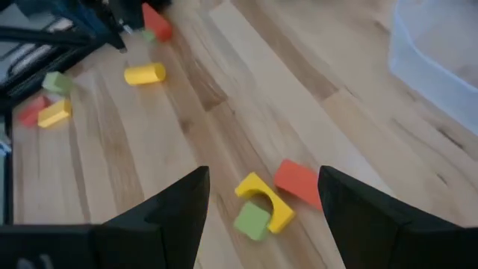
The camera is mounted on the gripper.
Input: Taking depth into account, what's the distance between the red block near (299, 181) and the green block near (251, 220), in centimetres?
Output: 6.3 cm or so.
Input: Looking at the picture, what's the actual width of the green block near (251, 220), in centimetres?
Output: I'd put it at 3.2 cm.
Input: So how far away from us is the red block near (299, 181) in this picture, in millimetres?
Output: Somewhere near 250 mm.
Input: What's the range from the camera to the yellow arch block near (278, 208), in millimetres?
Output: Looks like 246 mm.
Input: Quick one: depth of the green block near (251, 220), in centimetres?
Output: It's roughly 24.9 cm from the lens.
